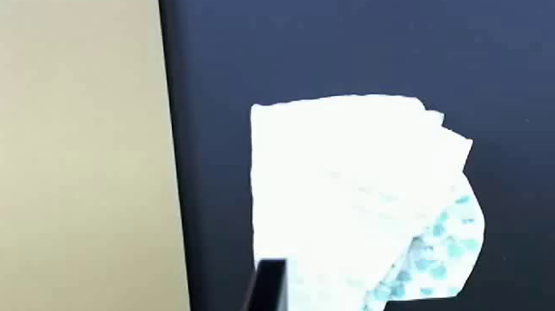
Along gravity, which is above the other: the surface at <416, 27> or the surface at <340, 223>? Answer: surface at <340, 223>
